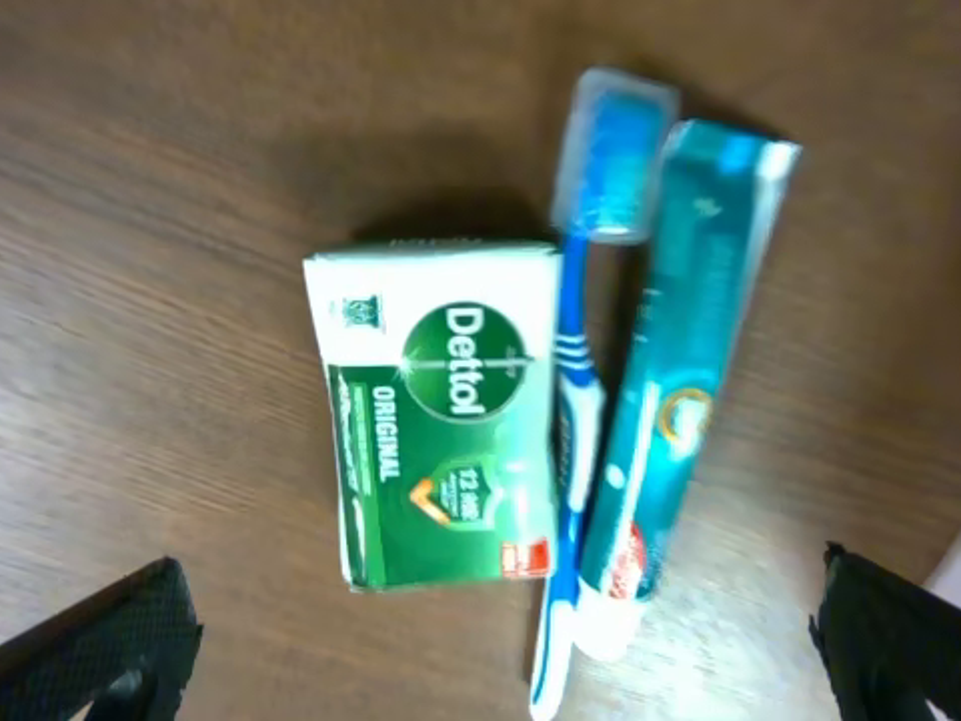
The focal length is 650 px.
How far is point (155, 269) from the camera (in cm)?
16.9
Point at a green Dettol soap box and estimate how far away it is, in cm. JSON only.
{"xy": [433, 311], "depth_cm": 14.6}
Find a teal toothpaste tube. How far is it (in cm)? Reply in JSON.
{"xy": [725, 169], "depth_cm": 15.0}
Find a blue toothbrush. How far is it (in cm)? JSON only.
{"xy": [623, 107], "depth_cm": 14.4}
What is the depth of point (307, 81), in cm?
15.7
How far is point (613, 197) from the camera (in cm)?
15.1
